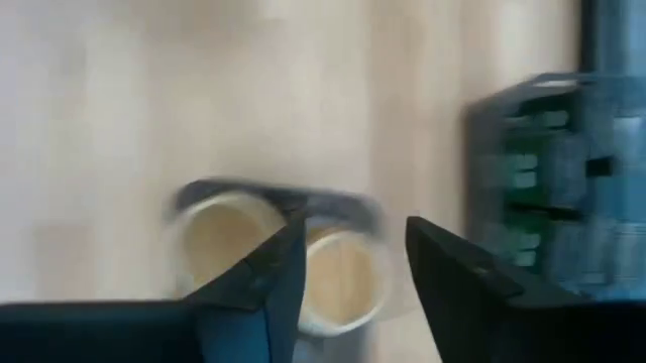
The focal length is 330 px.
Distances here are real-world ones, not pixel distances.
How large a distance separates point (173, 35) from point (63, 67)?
0.278 feet

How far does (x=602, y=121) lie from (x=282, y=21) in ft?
0.925

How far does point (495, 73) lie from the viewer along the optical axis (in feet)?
1.112

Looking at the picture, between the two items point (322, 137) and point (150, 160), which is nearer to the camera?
point (150, 160)

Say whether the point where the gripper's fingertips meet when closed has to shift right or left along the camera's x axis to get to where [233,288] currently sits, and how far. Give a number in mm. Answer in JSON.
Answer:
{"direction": "left", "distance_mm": 27}

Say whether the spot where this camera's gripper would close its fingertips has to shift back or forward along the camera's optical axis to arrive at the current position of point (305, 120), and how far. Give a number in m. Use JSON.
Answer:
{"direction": "forward", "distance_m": 0.185}

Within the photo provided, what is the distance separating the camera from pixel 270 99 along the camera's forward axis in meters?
0.286

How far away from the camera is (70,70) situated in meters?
0.249

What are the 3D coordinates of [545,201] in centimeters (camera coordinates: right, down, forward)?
(17.7, 1.8, 25.6)

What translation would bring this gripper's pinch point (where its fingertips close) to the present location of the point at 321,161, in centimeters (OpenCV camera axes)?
(-1.1, -3.4, 19.0)

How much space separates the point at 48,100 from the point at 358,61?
25.4cm

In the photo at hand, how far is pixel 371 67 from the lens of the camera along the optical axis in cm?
30.7

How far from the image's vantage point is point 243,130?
0.925 ft

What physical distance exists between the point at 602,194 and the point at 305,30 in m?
0.289

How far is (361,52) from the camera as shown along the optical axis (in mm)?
304

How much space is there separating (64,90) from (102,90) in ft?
0.087

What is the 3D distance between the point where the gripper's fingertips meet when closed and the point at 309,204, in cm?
18.5

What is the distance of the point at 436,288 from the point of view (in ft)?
0.274

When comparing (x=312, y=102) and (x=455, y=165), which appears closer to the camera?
(x=312, y=102)

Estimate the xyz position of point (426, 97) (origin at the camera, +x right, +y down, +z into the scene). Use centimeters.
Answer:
(10.3, -8.1, 32.2)

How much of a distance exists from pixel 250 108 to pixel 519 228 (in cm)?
25.0

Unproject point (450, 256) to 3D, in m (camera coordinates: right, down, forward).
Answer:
(0.030, 0.018, 0.075)

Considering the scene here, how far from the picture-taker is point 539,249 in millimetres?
263

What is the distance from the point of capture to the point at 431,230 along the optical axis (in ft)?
0.306
